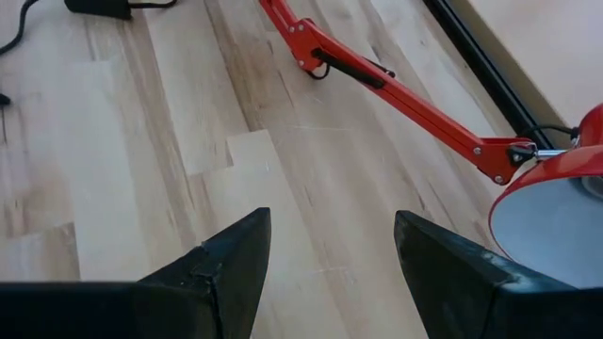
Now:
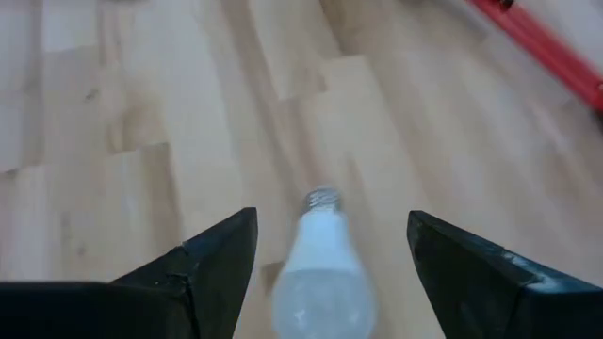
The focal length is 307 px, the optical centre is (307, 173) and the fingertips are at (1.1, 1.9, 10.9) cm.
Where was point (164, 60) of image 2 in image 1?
[73, 139]
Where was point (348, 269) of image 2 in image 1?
out of view
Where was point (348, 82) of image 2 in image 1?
[253, 156]
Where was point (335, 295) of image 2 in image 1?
out of view
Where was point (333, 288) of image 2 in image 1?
out of view
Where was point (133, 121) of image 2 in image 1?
[36, 204]
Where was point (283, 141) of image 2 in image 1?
[190, 214]
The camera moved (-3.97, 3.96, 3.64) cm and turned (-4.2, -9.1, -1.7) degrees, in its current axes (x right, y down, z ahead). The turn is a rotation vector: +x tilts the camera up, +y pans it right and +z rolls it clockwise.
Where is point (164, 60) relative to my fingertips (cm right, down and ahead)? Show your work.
Same point in image 1: (73, 139)
Lens distortion: small
Without the rotation = (73, 139) rotated by (4.2, 9.1, 1.7) degrees = (142, 115)
Disparity in y = 115 − 60 = 55 px
Pixels from centre = 115 − 173 = -58 px
Depth = (focal length × move down − pixels from centre × move ahead) ÷ disparity = (307 × 3.96 − (-58) × 3.64) ÷ 55 = (1215.72 − (-211.12)) ÷ 55 = 1426.84 ÷ 55 = 25.9 cm
Right of the camera ≈ -12.3 cm
Down from the camera ≈ -9.7 cm
From the fingertips = (right, down, depth) − fingertips = (-12.3, -9.7, 25.9) − (1.1, 1.9, 10.9) = (-13.4, -11.6, 15.0) cm
Would closing now pinch that exact spot? no
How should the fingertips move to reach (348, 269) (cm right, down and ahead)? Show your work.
Same point in image 1: out of view, so can't triangulate
Depth by eye ≈ 16.4 cm
Right of the camera = (x − centre x) × depth ÷ focal length = (348 − 307) × 16.4 ÷ 307 = 2.2 cm
Down from the camera = (y − centre y) × depth ÷ focal length = (269 − 173) × 16.4 ÷ 307 = 5.1 cm
From the fingertips = (right, down, depth) − fingertips = (2.2, 5.1, 16.4) − (1.1, 1.9, 10.9) = (1.1, 3.2, 5.5) cm
Would closing now pinch that exact spot? no
